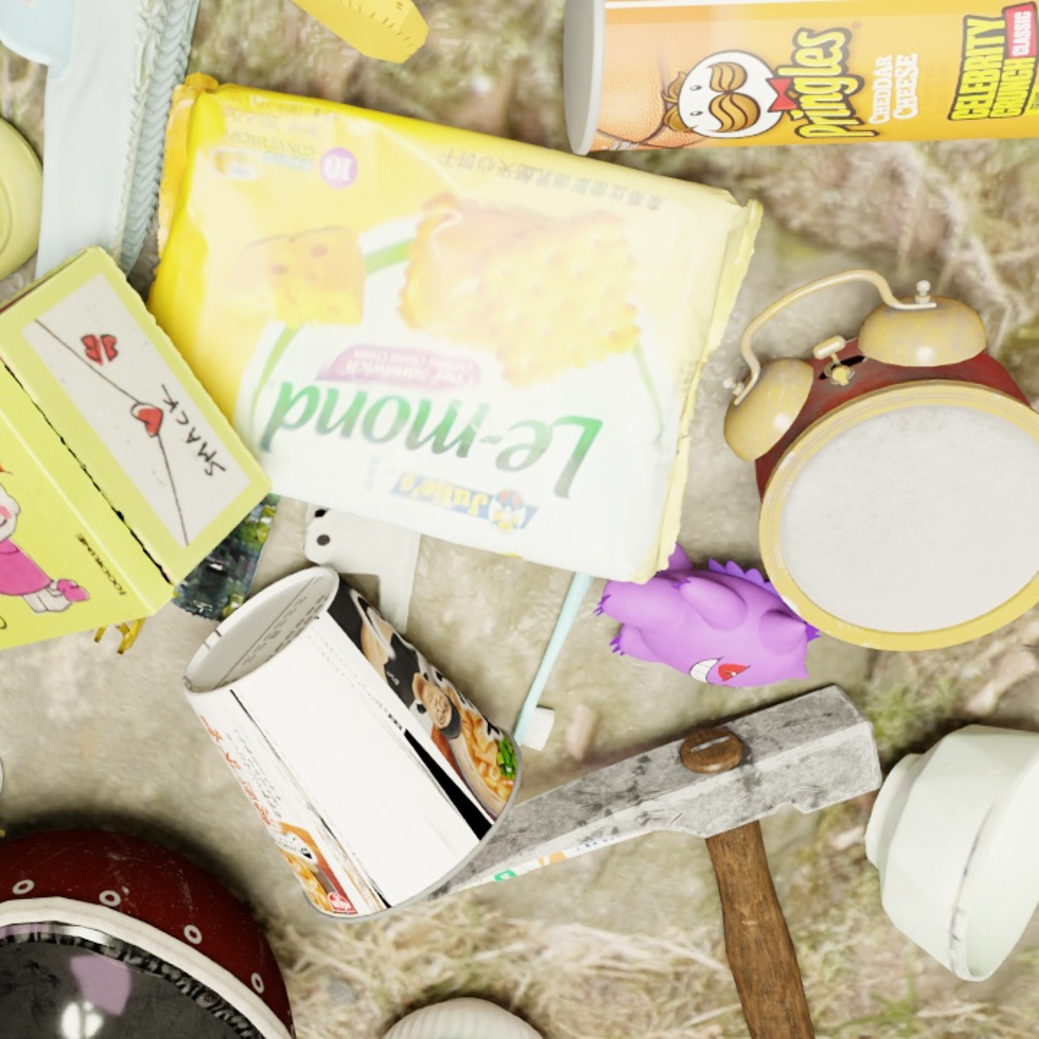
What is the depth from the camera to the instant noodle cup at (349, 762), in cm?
60.5
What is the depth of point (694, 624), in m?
0.56
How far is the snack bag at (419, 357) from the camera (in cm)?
53.9
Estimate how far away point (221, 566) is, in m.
0.61
